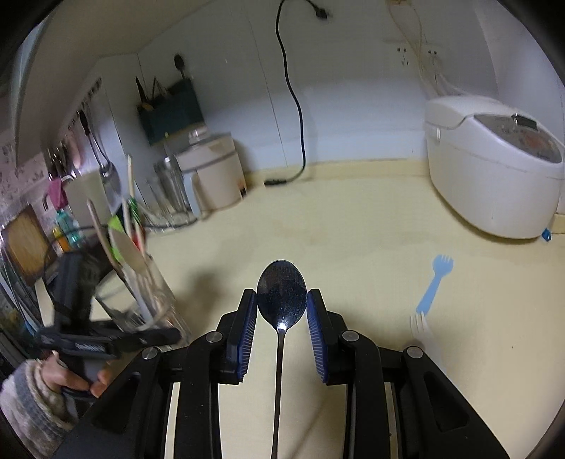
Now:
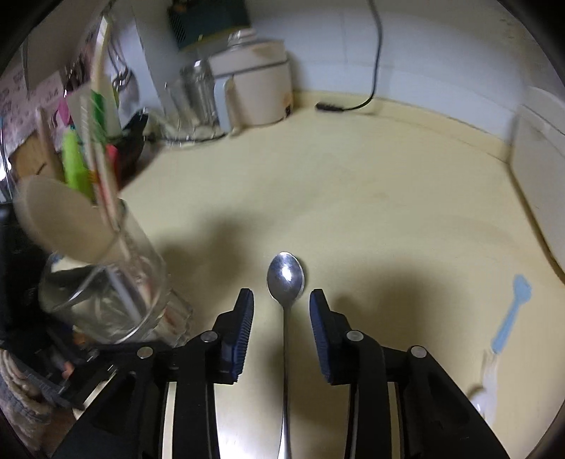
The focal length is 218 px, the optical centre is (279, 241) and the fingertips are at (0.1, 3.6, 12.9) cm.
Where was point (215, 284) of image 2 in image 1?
[203, 313]
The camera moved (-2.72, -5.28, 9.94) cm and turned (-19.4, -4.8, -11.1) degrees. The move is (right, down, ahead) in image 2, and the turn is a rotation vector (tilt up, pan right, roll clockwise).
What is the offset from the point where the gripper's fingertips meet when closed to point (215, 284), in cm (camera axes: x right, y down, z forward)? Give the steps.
In image 1: (203, 313)
Lens distortion: too large to triangulate
Depth ≈ 18.3 cm
Right of the camera ≈ -5.6 cm
Down from the camera ≈ 3.8 cm
Offset = (right, down, depth) − fingertips = (-5.6, 3.8, 18.3) − (0.1, 3.6, 12.9) = (-5.7, 0.2, 5.4) cm
If I closed now, would that point be between the fingertips? no
